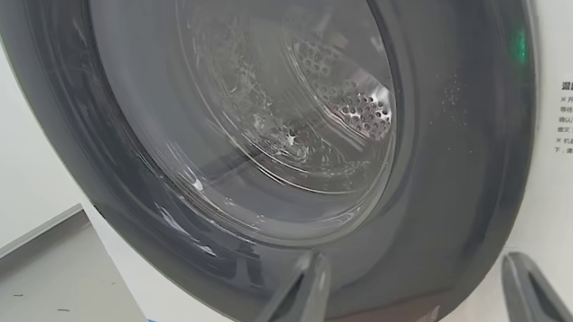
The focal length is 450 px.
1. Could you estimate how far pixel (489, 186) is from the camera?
The z-distance from the camera to pixel (489, 186) is 23.6 centimetres.
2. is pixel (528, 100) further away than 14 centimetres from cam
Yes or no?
Yes
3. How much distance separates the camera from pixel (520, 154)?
The range from the camera to pixel (520, 154) is 22.1 centimetres.
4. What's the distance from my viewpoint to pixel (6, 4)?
Pixel (6, 4) sits 44.1 centimetres from the camera.
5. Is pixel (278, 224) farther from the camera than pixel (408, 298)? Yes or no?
Yes
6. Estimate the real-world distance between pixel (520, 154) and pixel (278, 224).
The vector from pixel (520, 154) to pixel (278, 224) has a length of 26.1 centimetres.
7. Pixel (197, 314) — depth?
Along the camera's viewing axis, pixel (197, 314) is 56.6 centimetres out.
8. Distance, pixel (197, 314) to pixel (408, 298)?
In the real scene, pixel (197, 314) and pixel (408, 298) are separated by 33.5 centimetres, point to point.
